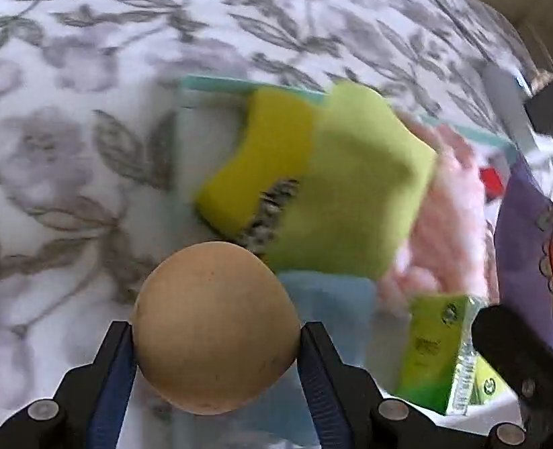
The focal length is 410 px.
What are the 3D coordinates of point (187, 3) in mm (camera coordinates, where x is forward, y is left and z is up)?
(300, 68, 183)

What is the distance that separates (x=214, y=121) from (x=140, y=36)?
9.4 centimetres

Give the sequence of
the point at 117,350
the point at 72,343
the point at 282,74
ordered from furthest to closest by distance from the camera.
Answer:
the point at 282,74 > the point at 72,343 > the point at 117,350

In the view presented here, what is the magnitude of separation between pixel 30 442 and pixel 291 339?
0.074 meters

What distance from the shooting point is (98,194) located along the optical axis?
216mm

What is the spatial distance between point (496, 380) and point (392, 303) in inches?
3.77

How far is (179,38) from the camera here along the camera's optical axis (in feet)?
0.920

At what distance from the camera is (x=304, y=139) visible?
0.774 feet

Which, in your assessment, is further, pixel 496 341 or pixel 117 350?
pixel 496 341

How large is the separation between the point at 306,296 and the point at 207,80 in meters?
0.145

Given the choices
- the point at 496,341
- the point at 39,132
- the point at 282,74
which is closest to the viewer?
the point at 496,341

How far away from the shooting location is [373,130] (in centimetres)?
18.5

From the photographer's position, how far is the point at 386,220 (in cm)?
19.7

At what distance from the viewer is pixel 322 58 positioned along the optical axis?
12.66 inches

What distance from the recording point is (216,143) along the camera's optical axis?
0.824 feet

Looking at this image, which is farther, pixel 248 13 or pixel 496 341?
pixel 248 13

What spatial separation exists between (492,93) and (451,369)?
0.338 meters

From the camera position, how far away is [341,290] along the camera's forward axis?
172 millimetres

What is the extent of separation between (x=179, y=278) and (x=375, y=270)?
0.120 metres

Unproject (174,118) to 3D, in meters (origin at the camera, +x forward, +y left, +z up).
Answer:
(0.251, 0.064, 0.068)

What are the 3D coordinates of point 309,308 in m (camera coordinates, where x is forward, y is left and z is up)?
(0.165, -0.014, -0.034)

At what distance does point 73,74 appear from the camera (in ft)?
0.787

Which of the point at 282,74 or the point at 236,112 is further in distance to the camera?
the point at 282,74
